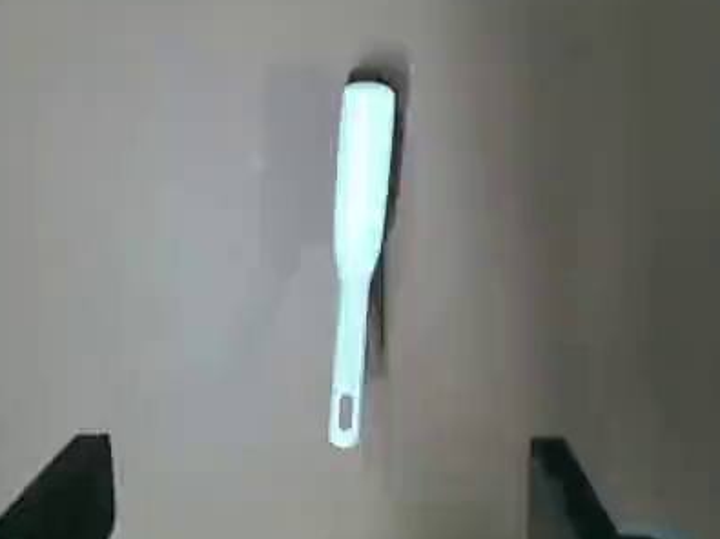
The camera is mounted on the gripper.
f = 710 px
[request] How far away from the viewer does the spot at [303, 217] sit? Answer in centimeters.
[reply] 58.4 cm
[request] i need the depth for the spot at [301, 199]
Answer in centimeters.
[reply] 57.9 cm
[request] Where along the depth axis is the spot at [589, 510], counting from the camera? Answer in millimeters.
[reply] 116 mm
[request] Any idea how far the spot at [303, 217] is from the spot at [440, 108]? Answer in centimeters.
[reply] 14.2 cm
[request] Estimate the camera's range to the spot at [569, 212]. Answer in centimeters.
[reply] 57.9 cm
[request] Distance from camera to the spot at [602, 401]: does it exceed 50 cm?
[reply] yes
